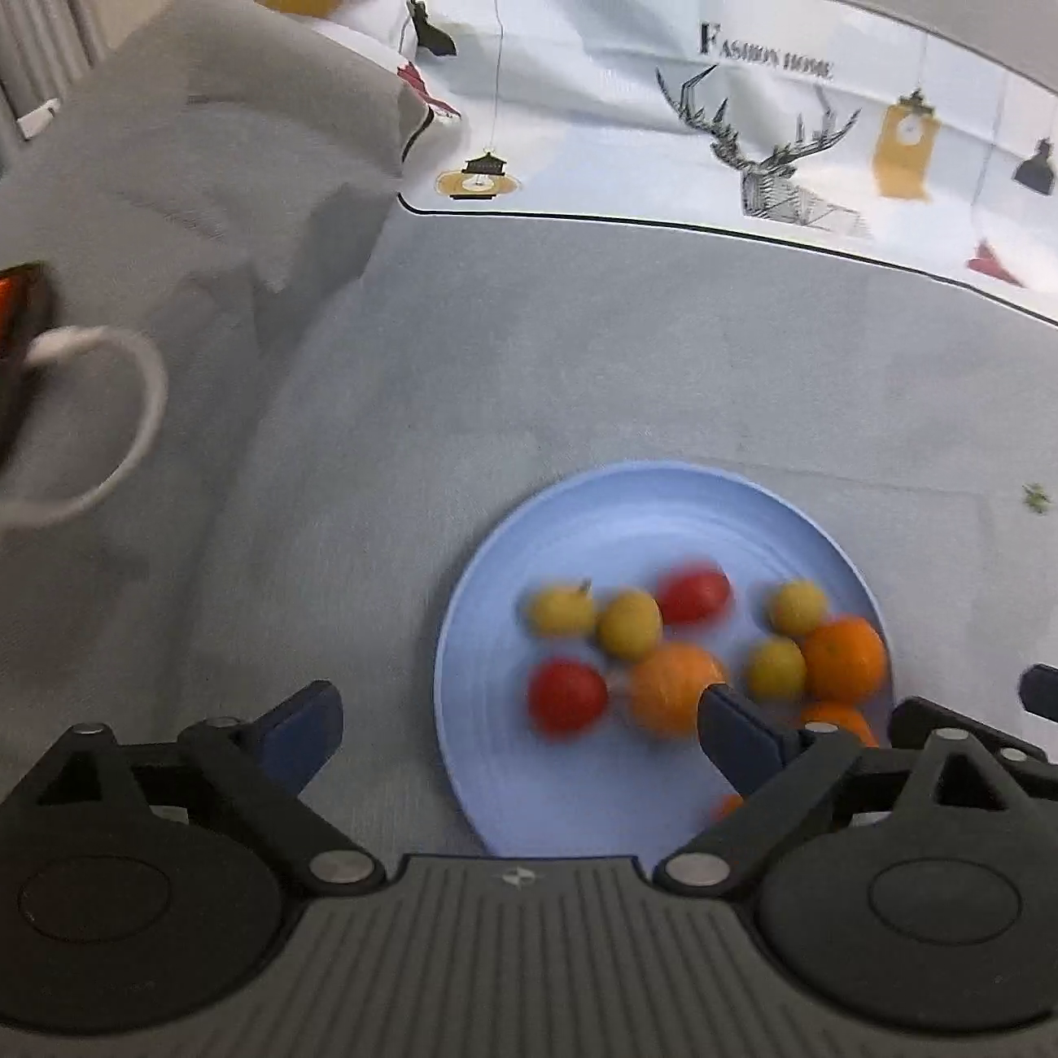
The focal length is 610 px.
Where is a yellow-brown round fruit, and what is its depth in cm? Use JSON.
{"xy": [628, 622], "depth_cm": 23.5}
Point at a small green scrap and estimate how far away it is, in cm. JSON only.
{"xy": [1035, 497], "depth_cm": 29.6}
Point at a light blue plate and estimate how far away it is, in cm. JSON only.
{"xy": [610, 791], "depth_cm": 22.4}
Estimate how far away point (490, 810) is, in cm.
21.0
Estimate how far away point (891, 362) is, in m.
0.34
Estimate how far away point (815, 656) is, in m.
0.23
